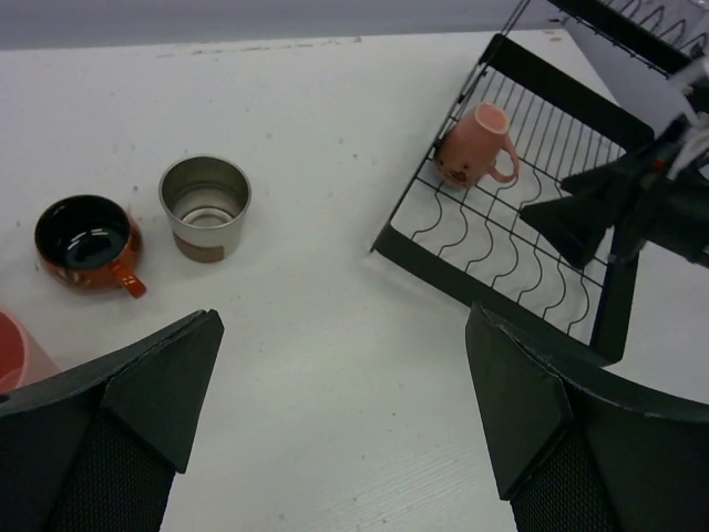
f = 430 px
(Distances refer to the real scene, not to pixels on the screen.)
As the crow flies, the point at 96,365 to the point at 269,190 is 41.4cm.
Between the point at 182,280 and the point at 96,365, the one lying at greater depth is the point at 182,280.
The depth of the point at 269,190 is 49.0cm.
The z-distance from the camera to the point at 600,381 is 8.3cm.
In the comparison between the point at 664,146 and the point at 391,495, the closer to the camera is the point at 664,146.
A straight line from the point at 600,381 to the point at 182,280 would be 40.6cm long.
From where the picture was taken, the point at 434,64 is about 66.0cm away.
